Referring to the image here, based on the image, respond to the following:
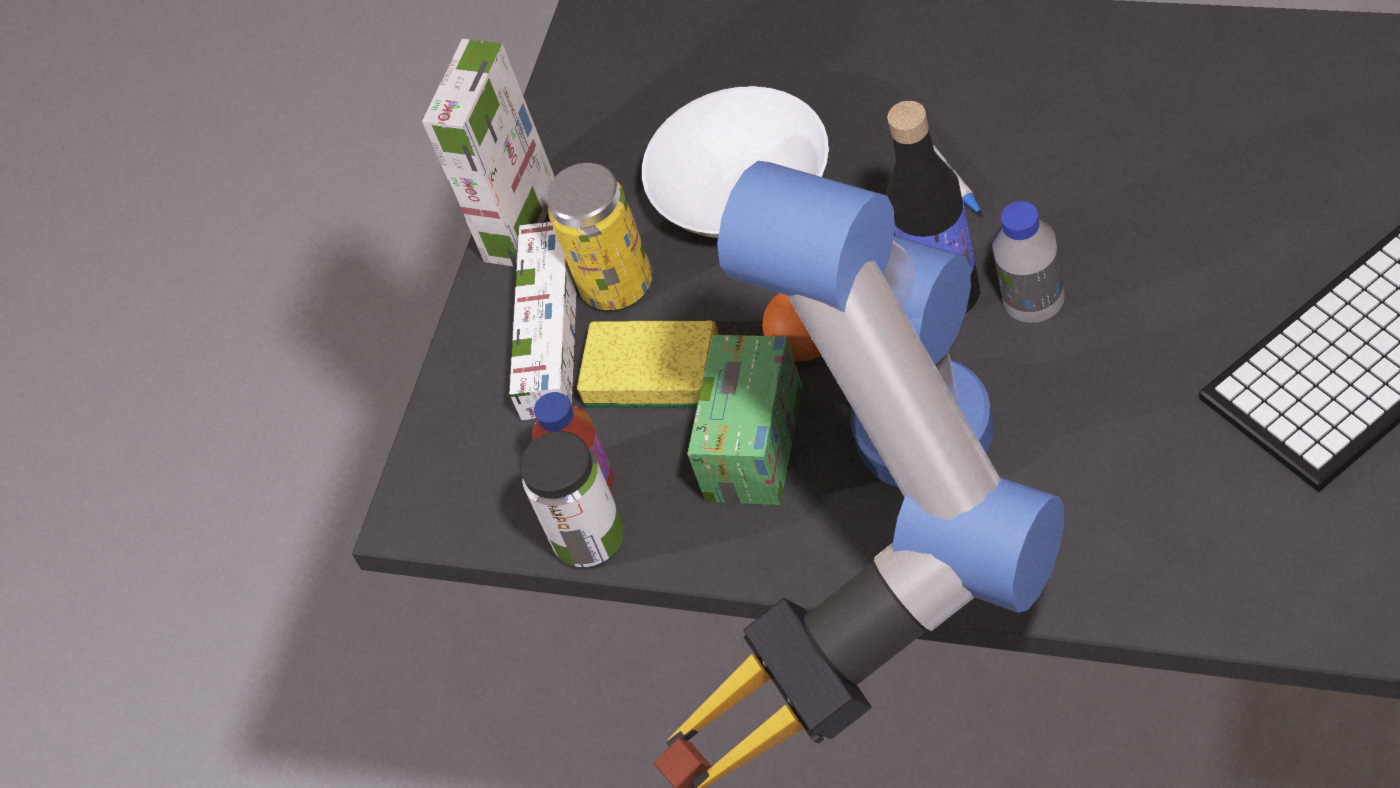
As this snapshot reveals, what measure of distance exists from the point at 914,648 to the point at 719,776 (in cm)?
125.5

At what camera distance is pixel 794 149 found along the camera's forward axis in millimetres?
2369

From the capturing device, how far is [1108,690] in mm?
3078

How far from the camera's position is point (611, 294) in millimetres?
2299

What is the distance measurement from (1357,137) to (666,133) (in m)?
0.602

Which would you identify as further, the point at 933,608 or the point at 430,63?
the point at 430,63

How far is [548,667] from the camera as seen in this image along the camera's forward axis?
3253 mm

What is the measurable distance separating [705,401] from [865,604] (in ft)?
1.059

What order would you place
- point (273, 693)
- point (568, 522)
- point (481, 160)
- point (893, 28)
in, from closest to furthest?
point (568, 522) < point (481, 160) < point (893, 28) < point (273, 693)

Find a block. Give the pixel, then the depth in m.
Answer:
[681,764], 1.931 m

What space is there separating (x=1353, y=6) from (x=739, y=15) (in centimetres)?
139.6

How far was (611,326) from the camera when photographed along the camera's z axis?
227.7 centimetres

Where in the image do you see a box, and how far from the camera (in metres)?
(489, 148), 2.272 metres

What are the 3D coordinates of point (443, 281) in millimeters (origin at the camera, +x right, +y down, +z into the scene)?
(-353, -155, 3646)

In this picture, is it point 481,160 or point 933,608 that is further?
point 481,160

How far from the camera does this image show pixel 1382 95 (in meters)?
2.285

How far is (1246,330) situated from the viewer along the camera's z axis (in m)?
2.175

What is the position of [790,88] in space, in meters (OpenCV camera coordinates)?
(0.083, -0.280, 2.431)

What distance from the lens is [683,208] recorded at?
2.357 metres
